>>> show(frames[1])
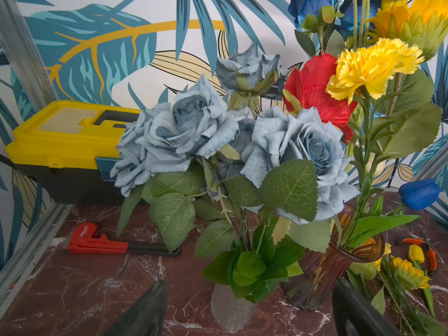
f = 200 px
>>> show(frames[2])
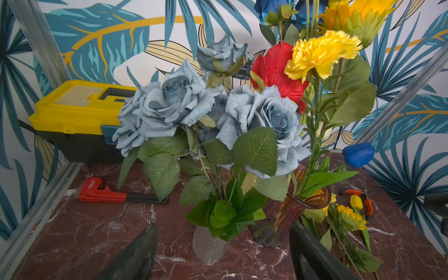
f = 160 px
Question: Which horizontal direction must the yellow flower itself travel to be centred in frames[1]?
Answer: Left

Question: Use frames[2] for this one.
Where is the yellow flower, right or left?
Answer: Right

